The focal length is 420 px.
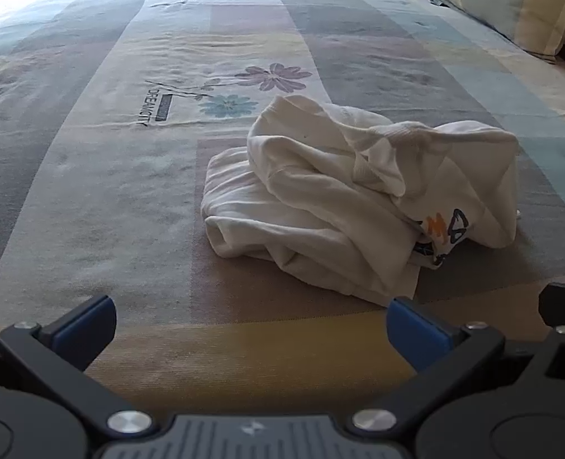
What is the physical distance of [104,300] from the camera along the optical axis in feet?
0.424

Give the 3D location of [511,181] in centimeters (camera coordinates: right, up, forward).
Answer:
(17.2, 3.3, 27.7)

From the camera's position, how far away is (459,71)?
63.8 centimetres

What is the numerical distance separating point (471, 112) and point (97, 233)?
0.494 meters

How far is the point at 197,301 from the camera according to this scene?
28.6cm

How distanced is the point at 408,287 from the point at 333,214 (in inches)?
3.10

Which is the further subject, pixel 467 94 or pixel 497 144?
pixel 467 94

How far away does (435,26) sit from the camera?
0.846 meters

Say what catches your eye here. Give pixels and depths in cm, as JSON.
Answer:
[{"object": "crumpled white garment", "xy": [357, 192], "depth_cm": 27.9}, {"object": "bed", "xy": [88, 159], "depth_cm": 39.2}]

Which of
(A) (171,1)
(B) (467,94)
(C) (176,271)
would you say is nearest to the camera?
(C) (176,271)

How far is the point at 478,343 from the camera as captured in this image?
87 millimetres

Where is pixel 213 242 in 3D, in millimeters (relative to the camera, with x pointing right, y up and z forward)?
(-52, -10, 312)

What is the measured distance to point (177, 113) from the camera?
47.2 centimetres

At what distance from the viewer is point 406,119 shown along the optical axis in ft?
1.618

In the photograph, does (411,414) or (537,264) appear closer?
(411,414)

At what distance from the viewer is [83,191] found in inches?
14.06

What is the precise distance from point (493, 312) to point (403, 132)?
165mm

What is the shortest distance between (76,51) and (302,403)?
0.676 meters
